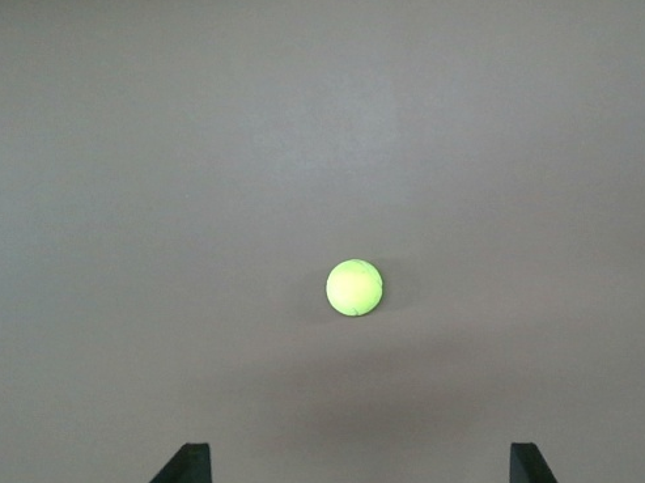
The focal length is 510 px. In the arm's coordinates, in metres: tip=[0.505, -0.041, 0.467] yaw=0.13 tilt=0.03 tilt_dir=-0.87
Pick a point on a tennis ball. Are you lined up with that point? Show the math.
Tennis ball: at (353, 286)
Spot straight below the gripper: (379, 266)
Gap right in the picture ≈ -0.029 m
Gap up in the picture ≈ -0.016 m
Picture right, in the arm's axes = (cos(yaw), sin(yaw)) = (cos(0.13), sin(0.13)) = (0.992, 0.130)
Picture up, in the arm's axes = (-sin(yaw), cos(yaw)) = (-0.130, 0.992)
Move = gap right × picture right + gap up × picture up = -0.029 × (0.992, 0.130) + (-0.016) × (-0.130, 0.992) = (-0.027, -0.020) m
New position = tip + move = (0.505, -0.041) + (-0.027, -0.020) = (0.478, -0.061) m
Distance to move = √((-0.027)² + (-0.020)²) = 0.034 m
Lined up (within 0.02 m)? 0.034 ≥ 0.02, so no
